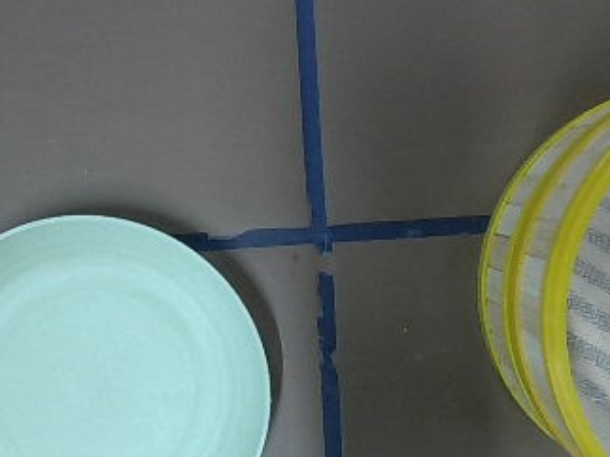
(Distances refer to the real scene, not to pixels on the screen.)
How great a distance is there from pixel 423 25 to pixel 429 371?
0.20m

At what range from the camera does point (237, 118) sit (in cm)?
49.4

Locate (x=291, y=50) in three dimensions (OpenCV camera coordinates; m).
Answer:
(-0.008, -0.099, 0.494)

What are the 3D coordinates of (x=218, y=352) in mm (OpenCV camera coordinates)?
(-49, 70, 489)

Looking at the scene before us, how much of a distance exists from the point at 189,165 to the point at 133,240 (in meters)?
0.05

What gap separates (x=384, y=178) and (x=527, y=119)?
87mm

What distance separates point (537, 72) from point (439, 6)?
66 millimetres

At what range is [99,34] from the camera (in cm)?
49.0

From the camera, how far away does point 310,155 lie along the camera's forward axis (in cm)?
49.6

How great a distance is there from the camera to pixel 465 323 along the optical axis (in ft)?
1.65

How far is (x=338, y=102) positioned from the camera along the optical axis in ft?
1.63

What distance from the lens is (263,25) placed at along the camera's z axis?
0.49 meters

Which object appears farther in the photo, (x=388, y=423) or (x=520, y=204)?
(x=388, y=423)

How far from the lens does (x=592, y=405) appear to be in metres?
0.42

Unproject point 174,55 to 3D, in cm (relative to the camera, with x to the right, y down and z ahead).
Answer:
(-7.3, -9.6, 49.1)

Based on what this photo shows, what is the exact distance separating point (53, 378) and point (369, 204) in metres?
0.20

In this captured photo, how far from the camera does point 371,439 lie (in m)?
0.51

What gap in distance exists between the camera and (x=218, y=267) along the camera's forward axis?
1.630 ft

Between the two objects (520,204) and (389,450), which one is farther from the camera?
(389,450)

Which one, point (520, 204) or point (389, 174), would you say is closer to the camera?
point (520, 204)

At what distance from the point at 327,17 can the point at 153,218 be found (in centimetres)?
14.8
